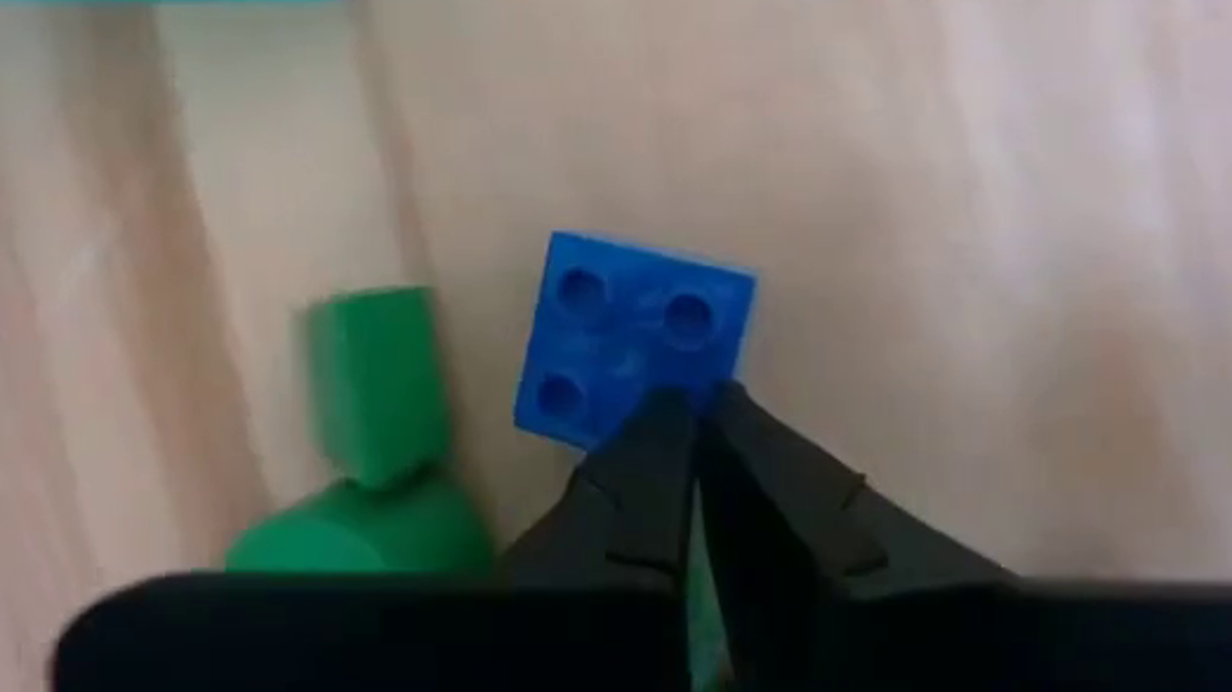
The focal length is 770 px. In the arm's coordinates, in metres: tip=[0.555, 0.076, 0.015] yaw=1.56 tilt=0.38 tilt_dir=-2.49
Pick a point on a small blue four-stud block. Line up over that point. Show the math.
Small blue four-stud block: pixel (630, 333)
Spot straight below the gripper: (712, 389)
Error right in the image ≈ -0.009 m
Error up in the image ≈ 0.011 m
Image right, in the arm's axes = (cos(yaw), sin(yaw)) = (cos(1.56), sin(1.56)) = (0.011, 1.000)
Image up, in the arm's axes = (-sin(yaw), cos(yaw)) = (-1.000, 0.011)
Move = error right × image right + error up × image up = -0.009 × (0.011, 1.000) + 0.011 × (-1.000, 0.011) = (-0.011, -0.009) m
New position = tip + move = (0.555, 0.076) + (-0.011, -0.009) = (0.544, 0.067) m
Length of the move = √((-0.011)² + (-0.009)²) = 0.014 m
Lined up to begin with (within 0.02 m)? 0.014 < 0.02, so yes
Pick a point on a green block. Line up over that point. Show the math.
Green block: pixel (371, 406)
Spot straight below the gripper: (712, 389)
Error right in the image ≈ -0.049 m
Error up in the image ≈ -0.002 m
Image right, in the arm's axes = (cos(yaw), sin(yaw)) = (cos(1.56), sin(1.56)) = (0.011, 1.000)
Image up, in the arm's axes = (-sin(yaw), cos(yaw)) = (-1.000, 0.011)
Move = error right × image right + error up × image up = -0.049 × (0.011, 1.000) + (-0.002) × (-1.000, 0.011) = (0.001, -0.049) m
New position = tip + move = (0.555, 0.076) + (0.001, -0.049) = (0.556, 0.027) m
Length of the move = √(0.001² + (-0.049)²) = 0.049 m
Lined up to begin with (within 0.02 m)? 0.049 ≥ 0.02, so no
